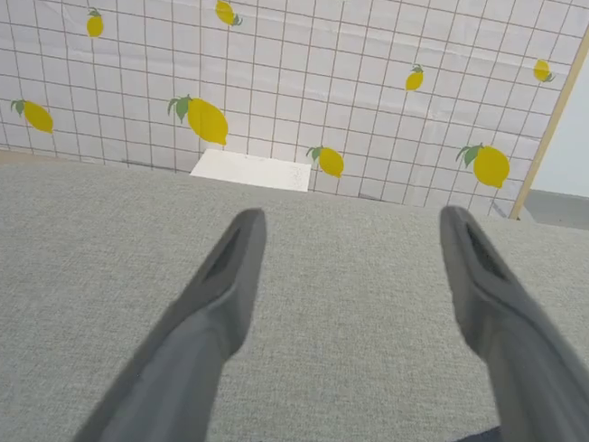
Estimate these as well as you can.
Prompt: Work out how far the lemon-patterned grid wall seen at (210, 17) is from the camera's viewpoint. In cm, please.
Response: The depth is 76.1 centimetres.

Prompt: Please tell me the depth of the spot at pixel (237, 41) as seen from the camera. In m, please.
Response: I'd say 0.779 metres.

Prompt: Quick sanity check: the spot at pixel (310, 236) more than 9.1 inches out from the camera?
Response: yes

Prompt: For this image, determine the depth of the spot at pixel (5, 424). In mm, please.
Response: 199 millimetres from the camera.

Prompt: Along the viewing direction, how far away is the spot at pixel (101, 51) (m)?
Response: That's 0.811 metres.

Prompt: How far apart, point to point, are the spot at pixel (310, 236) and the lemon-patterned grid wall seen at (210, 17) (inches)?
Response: 23.0 inches

